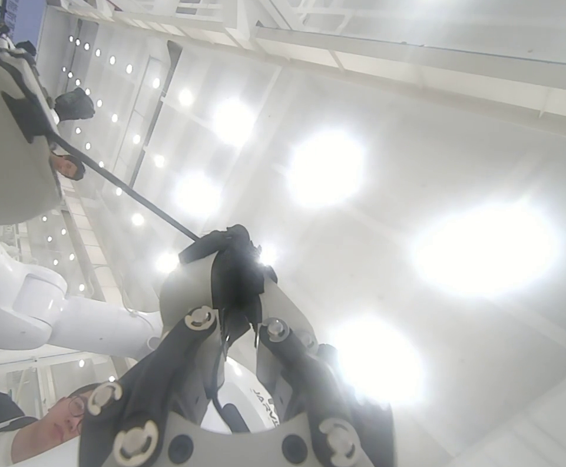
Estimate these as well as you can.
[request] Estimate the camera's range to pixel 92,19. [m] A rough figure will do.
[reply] Roughly 6.51 m
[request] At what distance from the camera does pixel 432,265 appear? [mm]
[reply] Roughly 4749 mm
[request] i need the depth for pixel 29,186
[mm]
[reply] Roughly 68 mm
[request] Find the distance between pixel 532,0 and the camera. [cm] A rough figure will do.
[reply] Roughly 419 cm
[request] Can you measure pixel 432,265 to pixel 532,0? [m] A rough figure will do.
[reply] Roughly 3.56 m
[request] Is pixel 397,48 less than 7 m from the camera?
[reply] Yes
